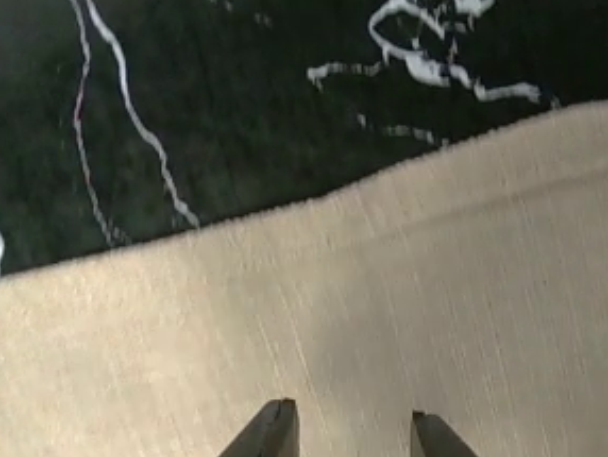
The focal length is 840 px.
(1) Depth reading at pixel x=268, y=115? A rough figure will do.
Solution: 6 inches
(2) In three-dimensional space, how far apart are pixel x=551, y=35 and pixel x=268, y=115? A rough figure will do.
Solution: 2 inches
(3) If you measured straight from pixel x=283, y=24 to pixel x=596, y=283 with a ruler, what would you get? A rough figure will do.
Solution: 3 inches
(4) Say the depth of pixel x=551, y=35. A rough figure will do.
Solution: 5 inches
